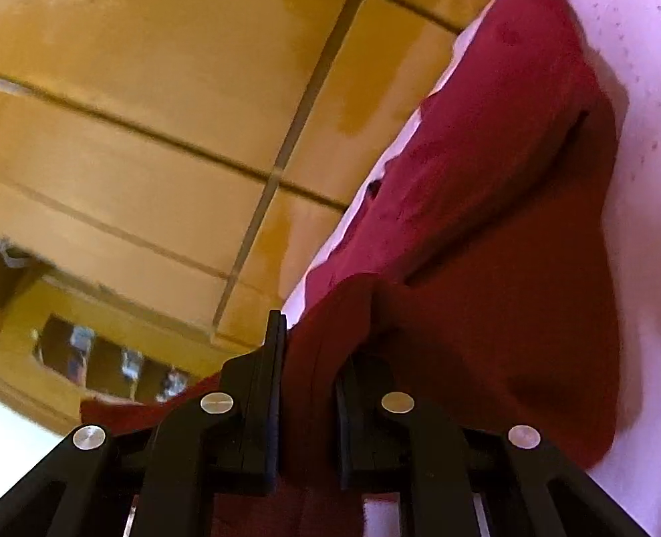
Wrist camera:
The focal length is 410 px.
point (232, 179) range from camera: 71.0 cm.
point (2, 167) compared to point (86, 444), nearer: Point (86, 444).
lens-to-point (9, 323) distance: 203.1 cm.
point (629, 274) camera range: 12.6 cm.
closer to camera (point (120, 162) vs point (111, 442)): Point (111, 442).
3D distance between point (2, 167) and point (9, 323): 183.3 cm.
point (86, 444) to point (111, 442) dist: 0.5 cm.
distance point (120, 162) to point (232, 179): 23.9 cm.
